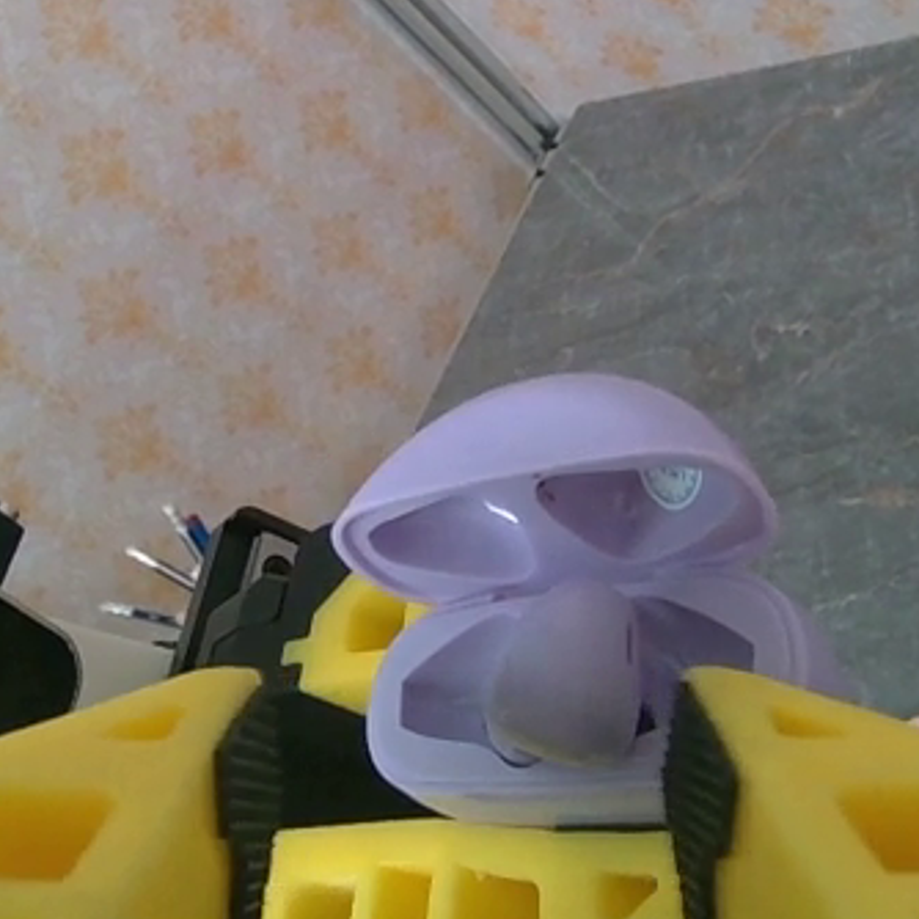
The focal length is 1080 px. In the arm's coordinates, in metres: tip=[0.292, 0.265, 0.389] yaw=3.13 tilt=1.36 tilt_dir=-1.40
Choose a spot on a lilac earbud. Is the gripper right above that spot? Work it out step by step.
Lilac earbud: pixel (590, 645)
Going straight down, the gripper lands at: (589, 782)
Offset right in the image ≈ 0.003 m
Offset up in the image ≈ 0.012 m
Image right, in the arm's axes = (cos(yaw), sin(yaw)) = (cos(3.13), sin(3.13)) = (-1.000, 0.012)
Image up, in the arm's axes = (-sin(yaw), cos(yaw)) = (-0.012, -1.000)
Move = offset right × image right + offset up × image up = 0.003 × (-1.000, 0.012) + 0.012 × (-0.012, -1.000) = (-0.003, -0.012) m
Goal = tip + move = (0.292, 0.265) + (-0.003, -0.012) = (0.289, 0.253) m
Length of the move = √((-0.003)² + (-0.012)²) = 0.012 m
Lined up (within 0.02 m)? 0.012 < 0.02, so yes
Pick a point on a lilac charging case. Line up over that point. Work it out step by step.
Lilac charging case: pixel (579, 474)
Going straight down, the gripper lands at: (589, 782)
Offset right in the image ≈ 0.008 m
Offset up in the image ≈ 0.029 m
Image right, in the arm's axes = (cos(yaw), sin(yaw)) = (cos(3.13), sin(3.13)) = (-1.000, 0.012)
Image up, in the arm's axes = (-sin(yaw), cos(yaw)) = (-0.012, -1.000)
Move = offset right × image right + offset up × image up = 0.008 × (-1.000, 0.012) + 0.029 × (-0.012, -1.000) = (-0.008, -0.029) m
Goal = tip + move = (0.292, 0.265) + (-0.008, -0.029) = (0.284, 0.236) m
Length of the move = √((-0.008)² + (-0.029)²) = 0.030 m
Lined up already (within 0.02 m)? 0.030 ≥ 0.02, so no
